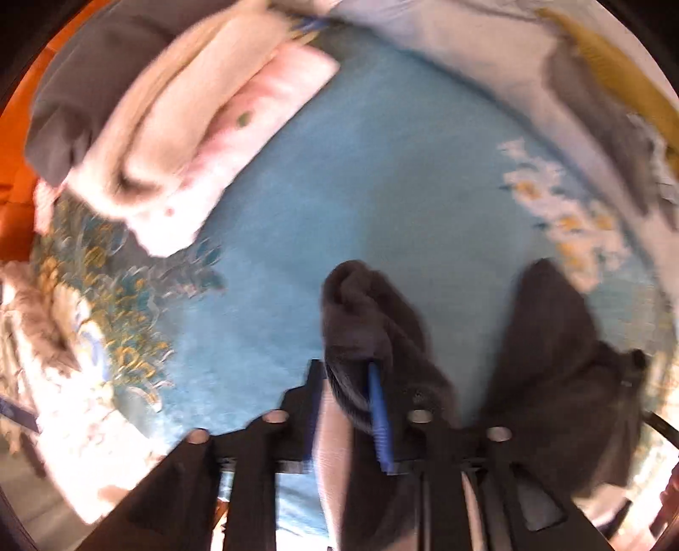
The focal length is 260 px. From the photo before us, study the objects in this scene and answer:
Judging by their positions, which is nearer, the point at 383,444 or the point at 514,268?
the point at 383,444

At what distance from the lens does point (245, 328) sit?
0.233 meters

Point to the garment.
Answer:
[361,313]

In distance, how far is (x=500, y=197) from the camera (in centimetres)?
21.3

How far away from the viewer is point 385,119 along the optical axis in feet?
0.729

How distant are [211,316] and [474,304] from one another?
0.253m

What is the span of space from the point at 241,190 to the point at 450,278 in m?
0.220

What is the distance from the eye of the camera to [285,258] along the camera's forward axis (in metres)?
0.230

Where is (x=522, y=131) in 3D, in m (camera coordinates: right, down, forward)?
(0.206, -0.187, 0.202)

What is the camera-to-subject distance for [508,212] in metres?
0.213

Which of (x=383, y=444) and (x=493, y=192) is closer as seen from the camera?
(x=383, y=444)

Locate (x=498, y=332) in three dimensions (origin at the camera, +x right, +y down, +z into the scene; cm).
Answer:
(15.1, 3.6, 22.1)

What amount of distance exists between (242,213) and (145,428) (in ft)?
1.018

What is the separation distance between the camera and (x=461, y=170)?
21.7 cm

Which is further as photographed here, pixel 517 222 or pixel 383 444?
pixel 517 222

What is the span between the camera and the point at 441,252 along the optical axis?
22.0cm

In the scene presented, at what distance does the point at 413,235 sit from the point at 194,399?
28.3cm

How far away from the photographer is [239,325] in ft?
0.768
